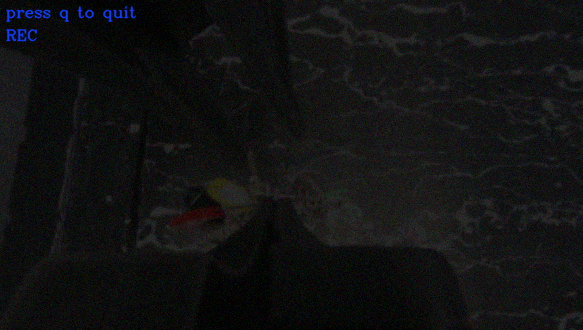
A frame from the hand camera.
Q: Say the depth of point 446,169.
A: approx. 29.5 cm
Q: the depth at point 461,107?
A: approx. 30.6 cm
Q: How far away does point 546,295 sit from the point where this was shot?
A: approx. 27.5 cm
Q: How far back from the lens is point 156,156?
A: approx. 29.7 cm
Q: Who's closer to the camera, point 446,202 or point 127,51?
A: point 127,51
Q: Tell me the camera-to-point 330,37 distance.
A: approx. 31.9 cm
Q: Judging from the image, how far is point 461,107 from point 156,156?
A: approx. 31.5 cm
